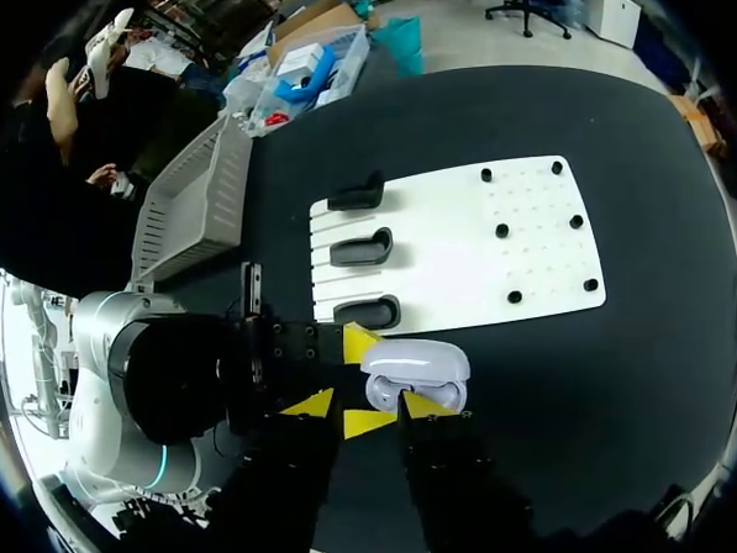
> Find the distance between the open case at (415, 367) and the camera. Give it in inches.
It's 3.9in away.
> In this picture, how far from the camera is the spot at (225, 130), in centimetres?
Its depth is about 32.1cm.
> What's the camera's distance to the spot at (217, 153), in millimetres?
It's about 302mm away.
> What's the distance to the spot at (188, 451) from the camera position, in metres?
Roughly 0.203m from the viewpoint.
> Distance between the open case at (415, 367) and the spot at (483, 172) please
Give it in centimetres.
Estimated: 20.5cm.
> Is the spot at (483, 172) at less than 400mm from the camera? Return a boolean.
true
